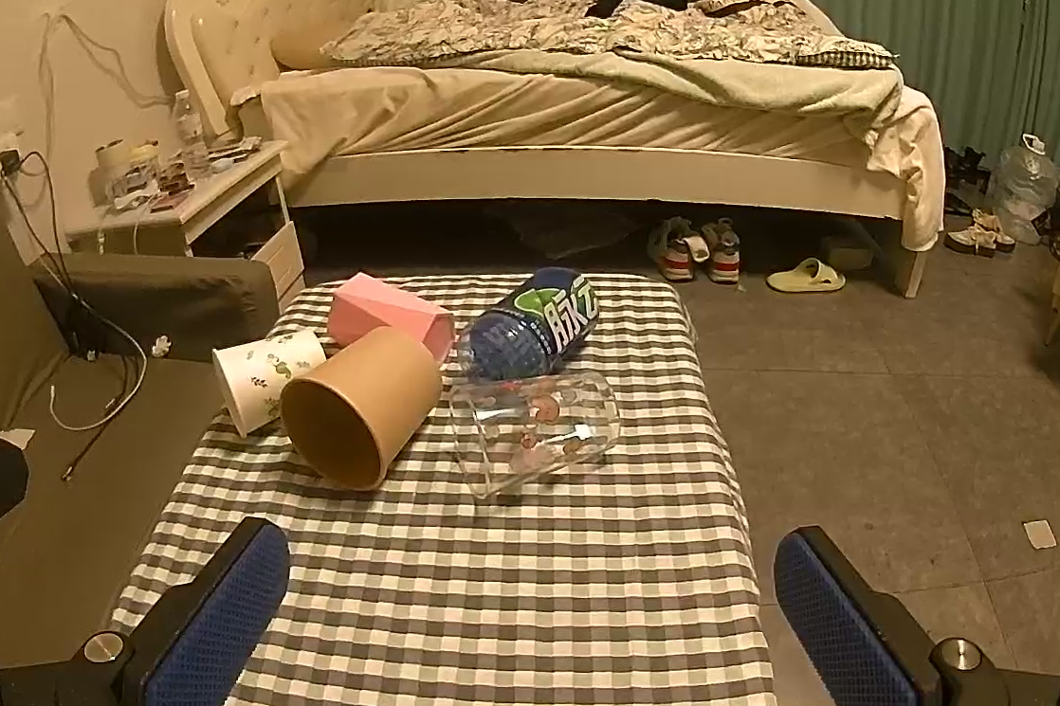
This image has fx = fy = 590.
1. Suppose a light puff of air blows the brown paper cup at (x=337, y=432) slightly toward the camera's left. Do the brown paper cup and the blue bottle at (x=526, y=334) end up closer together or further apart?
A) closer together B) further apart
B
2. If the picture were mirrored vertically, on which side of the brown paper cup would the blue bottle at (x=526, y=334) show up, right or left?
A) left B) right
B
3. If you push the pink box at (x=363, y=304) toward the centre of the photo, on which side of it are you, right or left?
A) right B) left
B
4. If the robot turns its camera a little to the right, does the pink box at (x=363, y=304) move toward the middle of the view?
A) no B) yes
A
